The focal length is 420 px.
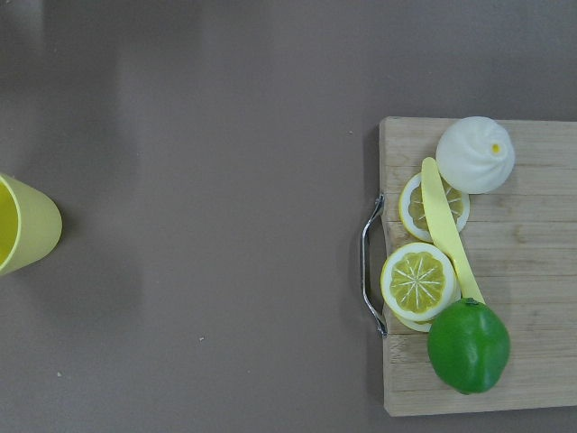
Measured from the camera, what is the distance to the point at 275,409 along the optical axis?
33.5 cm

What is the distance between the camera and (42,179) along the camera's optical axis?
0.325 metres

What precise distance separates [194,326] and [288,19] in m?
0.264

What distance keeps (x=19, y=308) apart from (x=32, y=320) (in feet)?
0.046

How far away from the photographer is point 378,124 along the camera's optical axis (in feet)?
1.165

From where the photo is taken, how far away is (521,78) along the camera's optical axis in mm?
370

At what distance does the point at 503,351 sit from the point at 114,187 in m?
0.314

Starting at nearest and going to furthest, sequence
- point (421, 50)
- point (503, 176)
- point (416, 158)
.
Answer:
point (503, 176), point (416, 158), point (421, 50)

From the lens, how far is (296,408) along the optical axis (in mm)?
336

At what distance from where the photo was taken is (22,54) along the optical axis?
0.329 meters

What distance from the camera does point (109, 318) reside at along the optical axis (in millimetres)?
325

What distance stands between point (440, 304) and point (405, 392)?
7.6 cm

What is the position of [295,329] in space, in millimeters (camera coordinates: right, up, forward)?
(5, -90, 340)

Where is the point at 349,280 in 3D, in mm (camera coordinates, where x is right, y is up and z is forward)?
(50, -50, 346)

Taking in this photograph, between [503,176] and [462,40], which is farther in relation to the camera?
[462,40]

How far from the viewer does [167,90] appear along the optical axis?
1.110ft

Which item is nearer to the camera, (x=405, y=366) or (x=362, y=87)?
(x=405, y=366)

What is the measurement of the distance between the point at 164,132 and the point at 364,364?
24.9 cm

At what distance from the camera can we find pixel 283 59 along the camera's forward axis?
0.350m

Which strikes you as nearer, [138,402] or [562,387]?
[138,402]

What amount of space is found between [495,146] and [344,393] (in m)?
0.224

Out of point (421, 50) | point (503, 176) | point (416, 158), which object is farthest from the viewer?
point (421, 50)

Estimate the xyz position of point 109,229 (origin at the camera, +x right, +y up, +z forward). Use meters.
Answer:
(-0.140, -0.008, 0.328)
